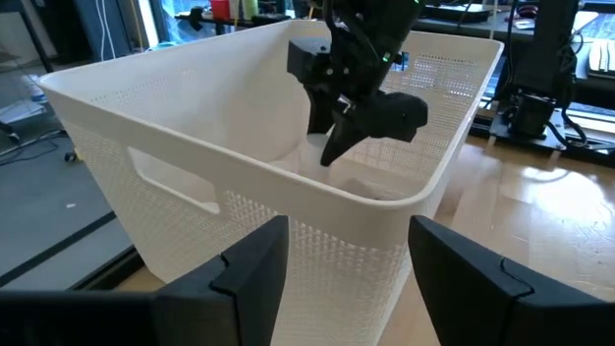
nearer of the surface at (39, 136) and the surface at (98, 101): surface at (98, 101)
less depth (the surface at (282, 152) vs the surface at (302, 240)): surface at (302, 240)
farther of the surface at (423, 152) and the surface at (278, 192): surface at (423, 152)
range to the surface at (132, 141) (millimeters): 188
